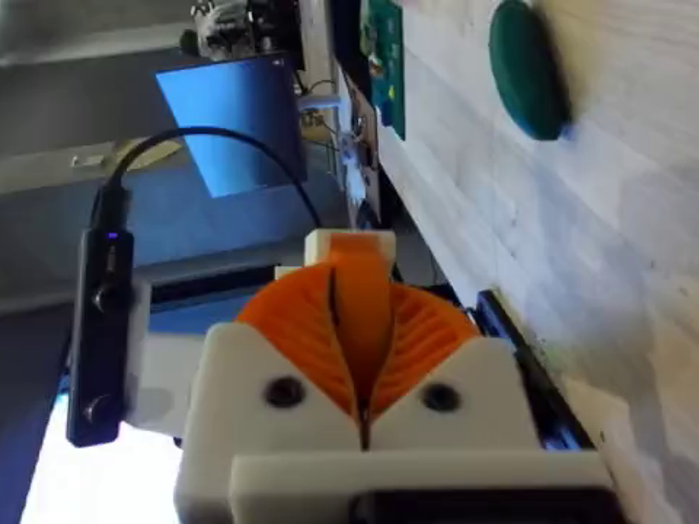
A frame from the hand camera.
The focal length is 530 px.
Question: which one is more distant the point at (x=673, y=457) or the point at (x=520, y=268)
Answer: The point at (x=520, y=268)

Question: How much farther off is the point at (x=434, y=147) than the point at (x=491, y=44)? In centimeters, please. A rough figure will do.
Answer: 25 centimeters

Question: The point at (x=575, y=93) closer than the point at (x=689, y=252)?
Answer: No

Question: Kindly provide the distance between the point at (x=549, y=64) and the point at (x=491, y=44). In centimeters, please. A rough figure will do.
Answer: 4 centimeters

